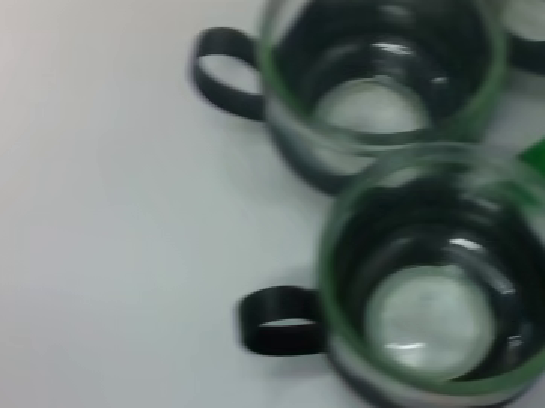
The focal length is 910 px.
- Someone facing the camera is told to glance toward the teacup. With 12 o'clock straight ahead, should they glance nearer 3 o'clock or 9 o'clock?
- 9 o'clock
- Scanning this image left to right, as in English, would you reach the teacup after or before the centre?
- After
